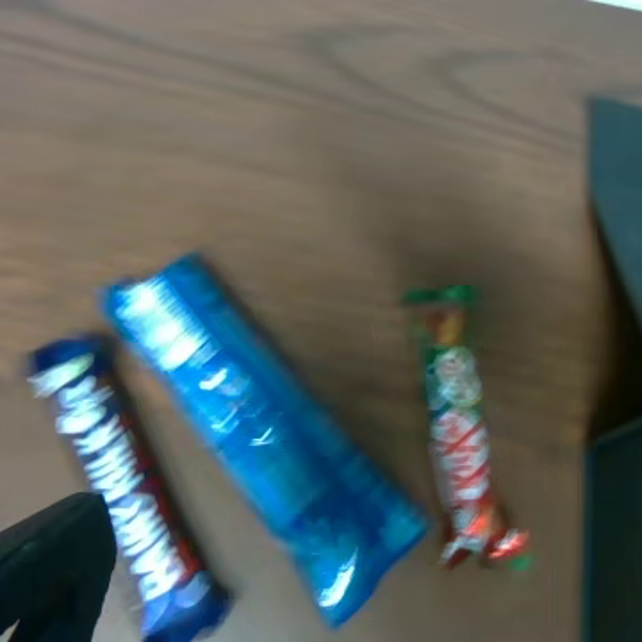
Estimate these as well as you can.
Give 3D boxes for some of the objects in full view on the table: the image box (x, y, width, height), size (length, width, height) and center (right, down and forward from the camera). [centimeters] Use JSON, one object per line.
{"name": "blue foil snack bar", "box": [103, 255, 323, 371], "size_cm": [16.8, 5.4, 4.4], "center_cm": [-2.6, 4.6, 26.3]}

